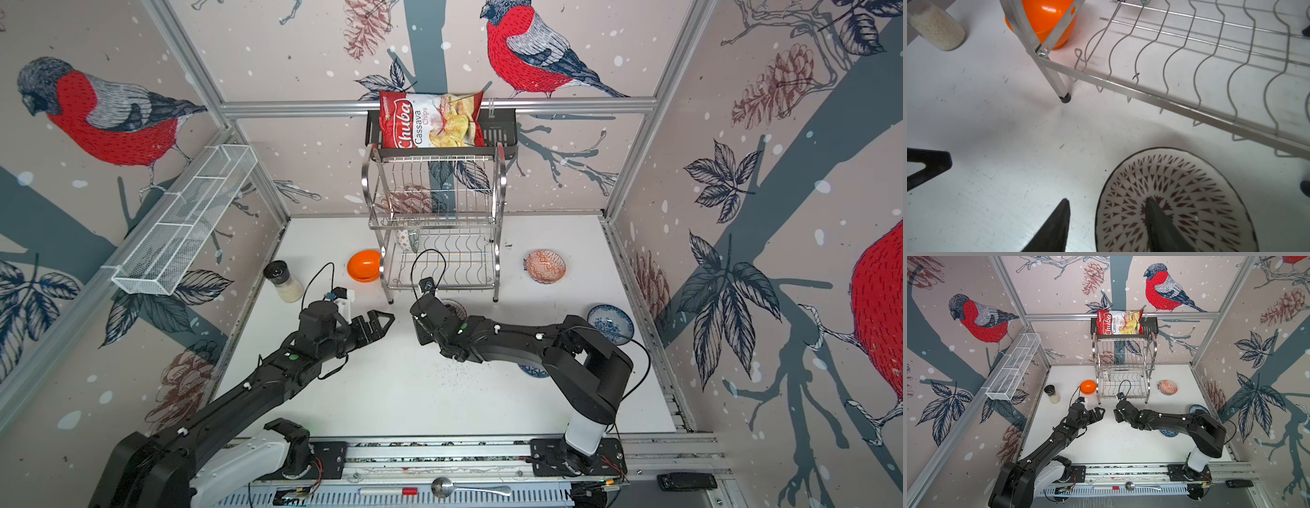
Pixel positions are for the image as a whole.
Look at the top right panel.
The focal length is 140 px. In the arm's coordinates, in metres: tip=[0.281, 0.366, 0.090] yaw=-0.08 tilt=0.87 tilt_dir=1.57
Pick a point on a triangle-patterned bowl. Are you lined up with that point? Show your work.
Triangle-patterned bowl: at (1191, 185)
Spot straight below the gripper: (1109, 201)
Error right in the image ≈ 0.079 m
Error up in the image ≈ 0.011 m
Image right, in the arm's axes = (cos(yaw), sin(yaw)) = (cos(-0.08), sin(-0.08)) = (0.997, -0.080)
Image up, in the arm's axes = (-sin(yaw), cos(yaw)) = (0.080, 0.997)
Move = error right * image right + error up * image up = 0.079 * (0.997, -0.080) + 0.011 * (0.080, 0.997) = (0.080, 0.005) m
Target = tip + move = (0.281, 0.366) + (0.080, 0.005) = (0.361, 0.371) m
Distance to move = sqrt(0.080^2 + 0.005^2) = 0.080 m
Lined up (within 0.02 m)? 0.080 >= 0.02, so no
